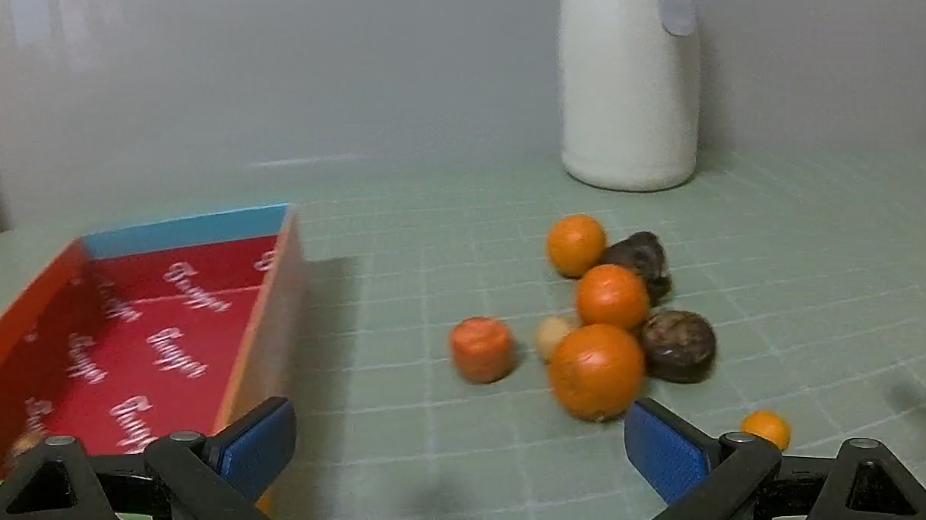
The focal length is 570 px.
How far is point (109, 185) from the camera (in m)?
0.575
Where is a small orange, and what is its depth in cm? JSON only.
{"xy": [595, 369], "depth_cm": 22.6}
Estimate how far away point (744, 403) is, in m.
0.242
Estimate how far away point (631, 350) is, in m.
0.232
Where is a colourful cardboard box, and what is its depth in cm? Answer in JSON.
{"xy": [148, 332], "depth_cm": 32.5}
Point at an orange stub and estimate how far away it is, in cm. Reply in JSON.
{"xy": [481, 341], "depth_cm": 26.9}
